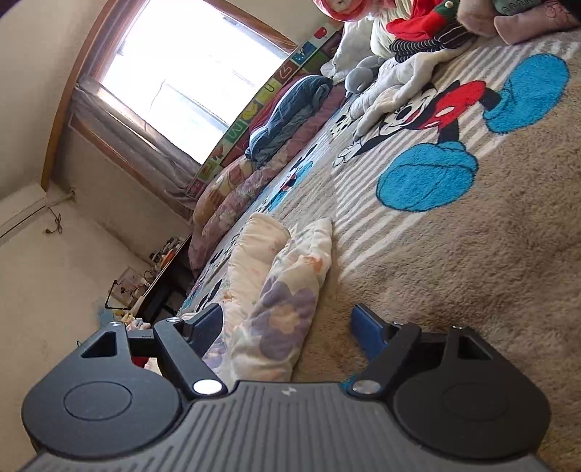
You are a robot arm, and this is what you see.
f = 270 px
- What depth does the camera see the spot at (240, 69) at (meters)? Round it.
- 1.6 m
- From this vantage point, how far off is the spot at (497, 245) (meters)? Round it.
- 0.1 m
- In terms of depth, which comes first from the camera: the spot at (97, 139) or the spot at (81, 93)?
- The spot at (81, 93)
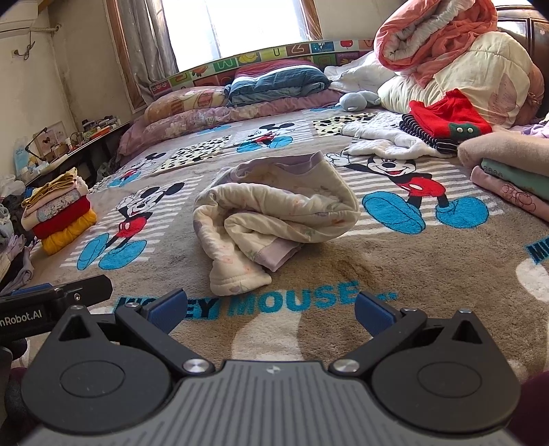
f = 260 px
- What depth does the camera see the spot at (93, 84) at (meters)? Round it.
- 1.6 m
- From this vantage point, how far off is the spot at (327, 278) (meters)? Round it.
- 0.3 m
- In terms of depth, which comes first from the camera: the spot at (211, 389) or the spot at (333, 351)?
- The spot at (211, 389)
